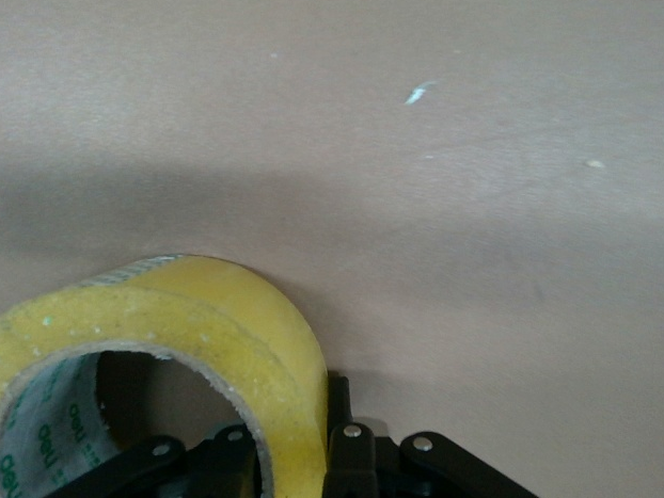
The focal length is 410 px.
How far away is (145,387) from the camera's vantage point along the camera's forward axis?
15.6cm

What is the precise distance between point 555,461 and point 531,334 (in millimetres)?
55

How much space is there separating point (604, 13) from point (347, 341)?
141 millimetres

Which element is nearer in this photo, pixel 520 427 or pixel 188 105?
pixel 188 105

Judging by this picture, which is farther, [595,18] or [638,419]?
[638,419]

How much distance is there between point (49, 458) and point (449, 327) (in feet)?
0.451

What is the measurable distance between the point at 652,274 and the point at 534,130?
0.070 meters

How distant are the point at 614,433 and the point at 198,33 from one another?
0.694ft

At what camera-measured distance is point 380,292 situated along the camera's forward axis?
149 millimetres

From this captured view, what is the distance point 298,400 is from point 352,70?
0.104 meters

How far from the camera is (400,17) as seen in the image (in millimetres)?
134

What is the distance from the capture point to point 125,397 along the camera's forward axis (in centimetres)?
15.7

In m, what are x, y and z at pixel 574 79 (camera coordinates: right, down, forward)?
(0.082, -0.057, 0.138)

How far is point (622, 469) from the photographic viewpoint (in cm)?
16.2

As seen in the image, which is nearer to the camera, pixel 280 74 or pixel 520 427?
pixel 280 74

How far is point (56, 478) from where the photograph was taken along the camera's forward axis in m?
0.127

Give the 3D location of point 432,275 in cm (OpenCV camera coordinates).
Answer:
(3.6, 1.0, 14.8)

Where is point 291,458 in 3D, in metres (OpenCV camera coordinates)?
(-0.010, 0.055, 0.107)

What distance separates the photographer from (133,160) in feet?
0.459

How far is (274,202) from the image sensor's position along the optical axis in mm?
143

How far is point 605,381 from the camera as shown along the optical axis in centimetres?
15.6
